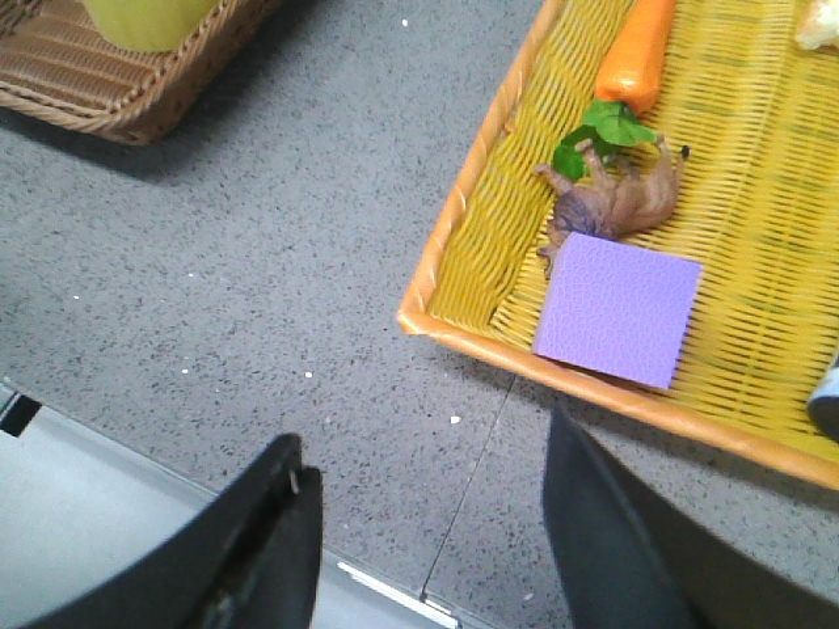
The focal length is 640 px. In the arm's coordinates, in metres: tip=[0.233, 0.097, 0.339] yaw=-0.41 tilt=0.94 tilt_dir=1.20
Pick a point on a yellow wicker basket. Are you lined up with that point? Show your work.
Yellow wicker basket: at (460, 295)
Going straight down, the gripper lands at: (460, 628)
Error right in the picture ≈ 0.009 m
Error up in the picture ≈ 0.151 m
Picture right, in the arm's axes = (cos(yaw), sin(yaw)) = (cos(-0.41), sin(-0.41)) = (0.917, -0.399)
Picture up, in the arm's axes = (-sin(yaw), cos(yaw)) = (0.399, 0.917)
Move = error right × picture right + error up × picture up = 0.009 × (0.917, -0.399) + 0.151 × (0.399, 0.917) = (0.069, 0.135) m
Target = tip + move = (0.233, 0.097) + (0.069, 0.135) = (0.302, 0.232) m
Distance to move = √(0.069² + 0.135²) = 0.152 m
Lined up (within 0.02 m)? 0.152 ≥ 0.02, so no
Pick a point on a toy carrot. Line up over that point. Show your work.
Toy carrot: at (636, 53)
Going straight down, the gripper lands at: (460, 628)
Error right in the picture ≈ 0.129 m
Error up in the picture ≈ 0.319 m
Picture right, in the arm's axes = (cos(yaw), sin(yaw)) = (cos(-0.41), sin(-0.41)) = (0.917, -0.399)
Picture up, in the arm's axes = (-sin(yaw), cos(yaw)) = (0.399, 0.917)
Move = error right × picture right + error up × picture up = 0.129 × (0.917, -0.399) + 0.319 × (0.399, 0.917) = (0.246, 0.241) m
Target = tip + move = (0.233, 0.097) + (0.246, 0.241) = (0.479, 0.338) m
Distance to move = √(0.246² + 0.241²) = 0.344 m
Already lined up (within 0.02 m)? 0.344 ≥ 0.02, so no
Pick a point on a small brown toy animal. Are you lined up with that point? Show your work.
Small brown toy animal: at (618, 205)
Going straight down, the gripper lands at: (460, 628)
Error right in the picture ≈ 0.100 m
Error up in the picture ≈ 0.206 m
Picture right, in the arm's axes = (cos(yaw), sin(yaw)) = (cos(-0.41), sin(-0.41)) = (0.917, -0.399)
Picture up, in the arm's axes = (-sin(yaw), cos(yaw)) = (0.399, 0.917)
Move = error right × picture right + error up × picture up = 0.100 × (0.917, -0.399) + 0.206 × (0.399, 0.917) = (0.174, 0.149) m
Target = tip + move = (0.233, 0.097) + (0.174, 0.149) = (0.407, 0.246) m
Distance to move = √(0.174² + 0.149²) = 0.229 m
Lined up (within 0.02 m)? 0.229 ≥ 0.02, so no
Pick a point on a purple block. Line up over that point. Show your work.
Purple block: at (618, 311)
Going straight down, the gripper lands at: (460, 628)
Error right in the picture ≈ 0.079 m
Error up in the picture ≈ 0.118 m
Picture right, in the arm's axes = (cos(yaw), sin(yaw)) = (cos(-0.41), sin(-0.41)) = (0.917, -0.399)
Picture up, in the arm's axes = (-sin(yaw), cos(yaw)) = (0.399, 0.917)
Move = error right × picture right + error up × picture up = 0.079 × (0.917, -0.399) + 0.118 × (0.399, 0.917) = (0.120, 0.077) m
Target = tip + move = (0.233, 0.097) + (0.120, 0.077) = (0.353, 0.174) m
Distance to move = √(0.120² + 0.077²) = 0.143 m
Already lined up (within 0.02 m)? 0.143 ≥ 0.02, so no
